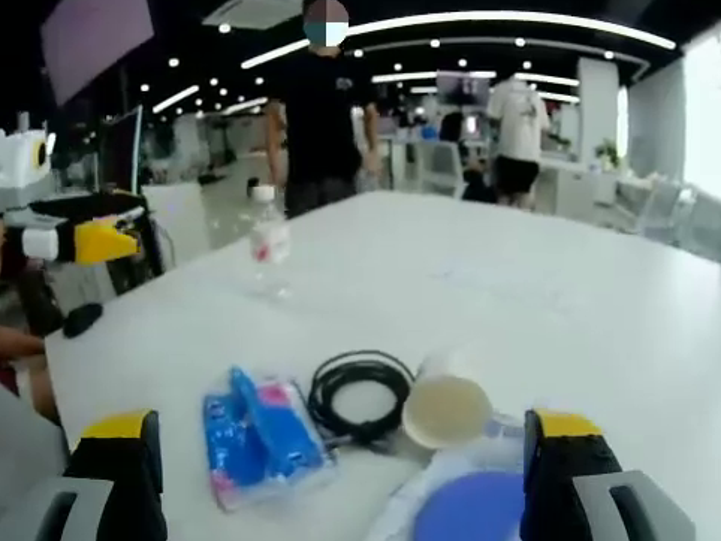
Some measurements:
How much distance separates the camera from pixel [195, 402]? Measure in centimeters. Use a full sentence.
The depth of pixel [195, 402] is 28.7cm.
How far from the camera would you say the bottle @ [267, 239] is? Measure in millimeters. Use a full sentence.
The bottle @ [267, 239] lies at roughly 453mm from the camera.
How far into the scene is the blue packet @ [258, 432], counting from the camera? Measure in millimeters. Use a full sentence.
The blue packet @ [258, 432] appears at a camera distance of 227mm.
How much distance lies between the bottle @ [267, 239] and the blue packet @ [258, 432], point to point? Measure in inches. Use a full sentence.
The distance of the bottle @ [267, 239] from the blue packet @ [258, 432] is about 11.6in.
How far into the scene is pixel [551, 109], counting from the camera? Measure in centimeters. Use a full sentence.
The estimated depth of pixel [551, 109] from the camera is 405.2cm.
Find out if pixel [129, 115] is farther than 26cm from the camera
Yes.
